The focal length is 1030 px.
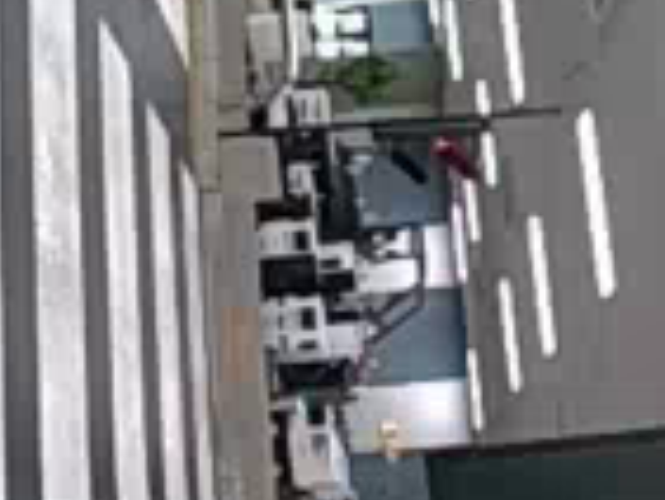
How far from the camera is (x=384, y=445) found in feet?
20.24

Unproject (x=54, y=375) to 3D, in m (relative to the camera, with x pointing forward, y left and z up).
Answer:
(3.294, 0.915, -0.411)

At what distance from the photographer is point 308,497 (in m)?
6.04

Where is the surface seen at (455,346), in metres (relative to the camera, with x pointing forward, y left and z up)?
(6.290, -0.739, -0.598)

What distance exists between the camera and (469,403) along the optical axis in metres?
6.19

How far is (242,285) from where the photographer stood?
6.04 m

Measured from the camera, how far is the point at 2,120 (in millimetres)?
3098

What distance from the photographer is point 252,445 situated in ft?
19.16

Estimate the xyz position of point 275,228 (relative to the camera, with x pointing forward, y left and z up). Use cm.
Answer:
(631.4, 35.6, 12.2)

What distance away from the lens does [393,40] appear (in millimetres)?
6804

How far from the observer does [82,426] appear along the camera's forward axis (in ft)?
11.61

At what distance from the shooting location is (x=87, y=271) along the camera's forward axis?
3734 millimetres
